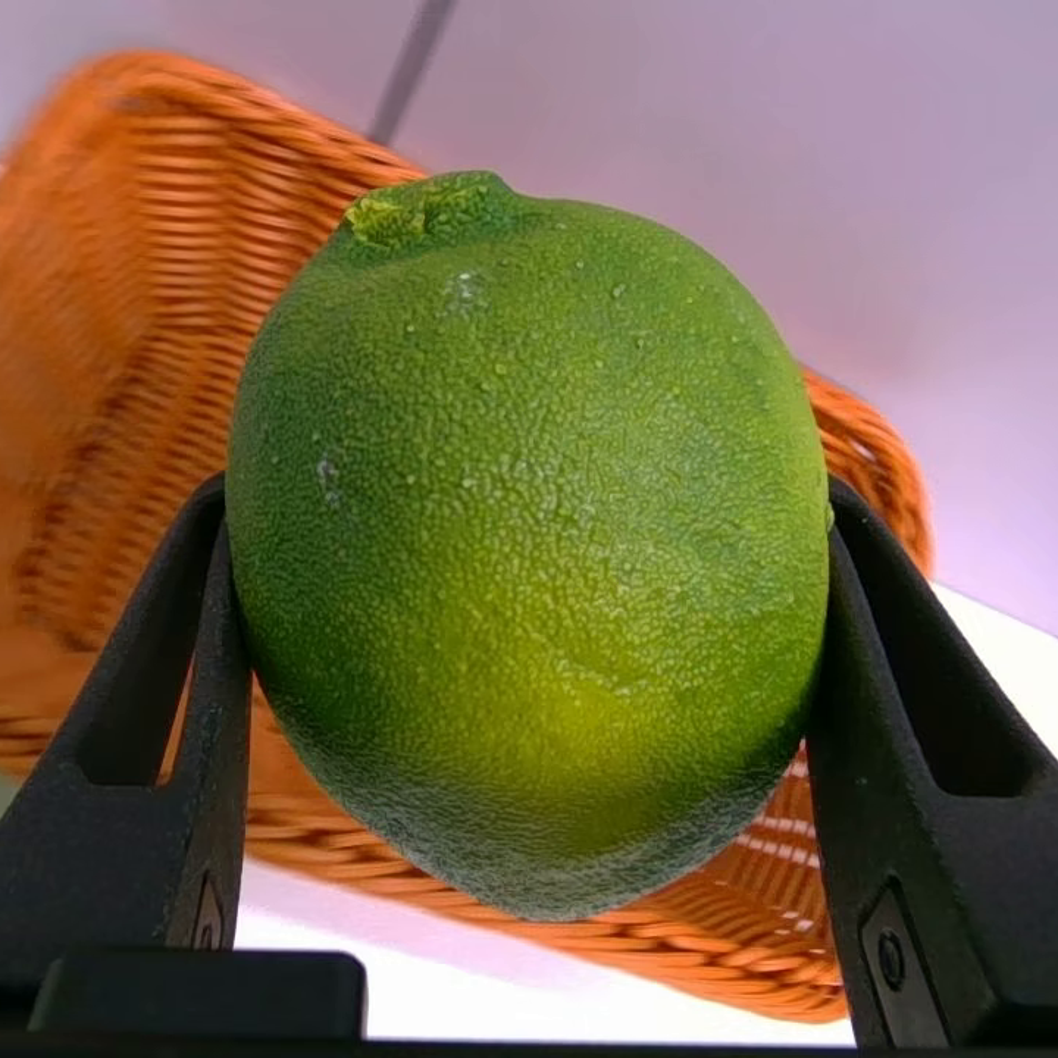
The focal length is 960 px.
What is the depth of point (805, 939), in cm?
25.0
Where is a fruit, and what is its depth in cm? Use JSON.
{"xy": [529, 516], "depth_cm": 8.3}
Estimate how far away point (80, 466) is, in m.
0.299
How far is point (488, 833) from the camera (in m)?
0.093
